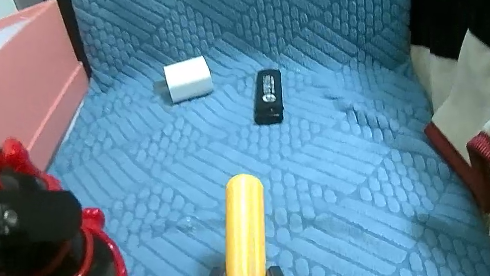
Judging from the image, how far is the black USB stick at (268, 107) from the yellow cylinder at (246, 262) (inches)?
Approximately 7.9 in
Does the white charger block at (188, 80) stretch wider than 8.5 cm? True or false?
False
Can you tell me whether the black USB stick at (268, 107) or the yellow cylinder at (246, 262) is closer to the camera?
The yellow cylinder
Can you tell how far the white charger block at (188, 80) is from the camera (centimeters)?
Approximately 33.9 cm
